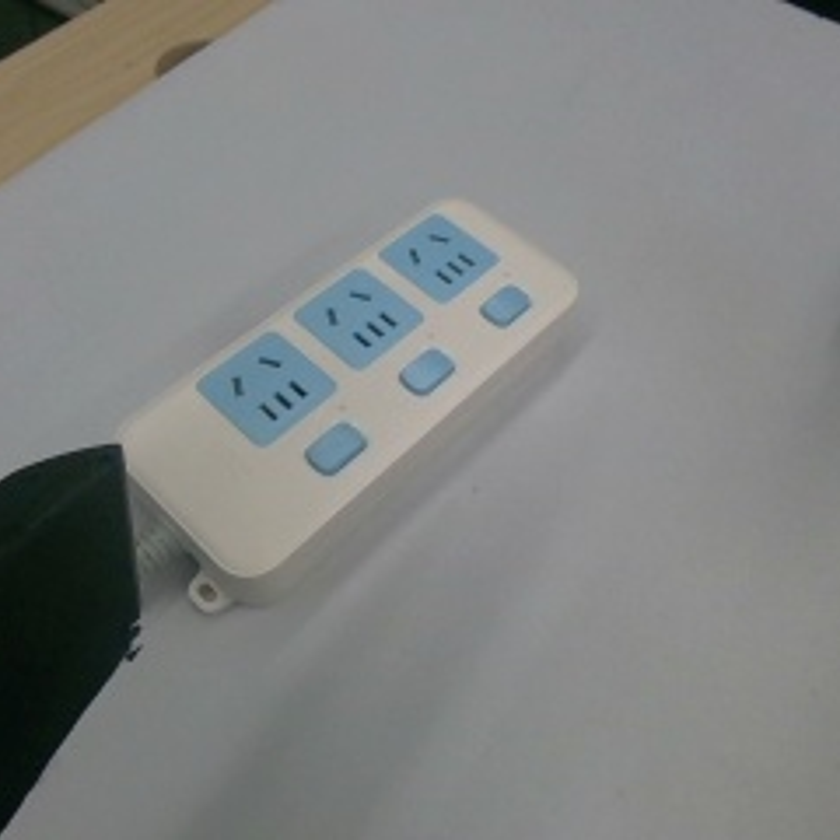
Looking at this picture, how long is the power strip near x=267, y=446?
16.7 centimetres
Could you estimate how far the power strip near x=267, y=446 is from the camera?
23.7 centimetres
